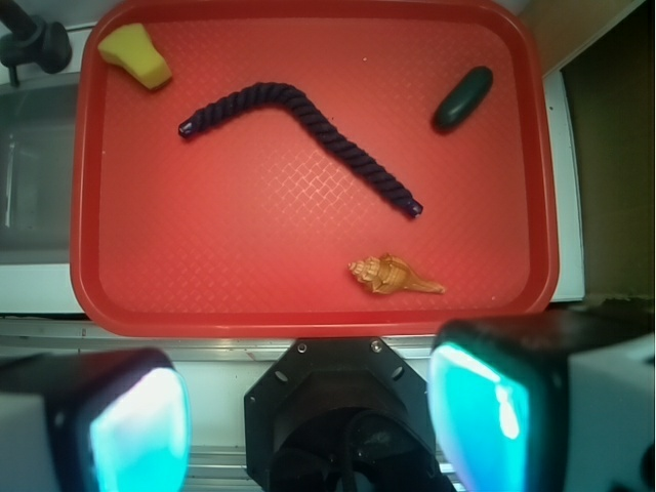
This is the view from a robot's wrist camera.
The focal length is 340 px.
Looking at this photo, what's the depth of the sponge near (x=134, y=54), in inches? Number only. 10.1
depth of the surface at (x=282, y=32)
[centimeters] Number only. 28.7
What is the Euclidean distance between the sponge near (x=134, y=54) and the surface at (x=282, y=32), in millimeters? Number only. 124
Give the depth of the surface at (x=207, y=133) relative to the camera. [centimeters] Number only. 28.0
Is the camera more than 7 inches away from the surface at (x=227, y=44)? Yes
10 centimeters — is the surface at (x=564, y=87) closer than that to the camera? No
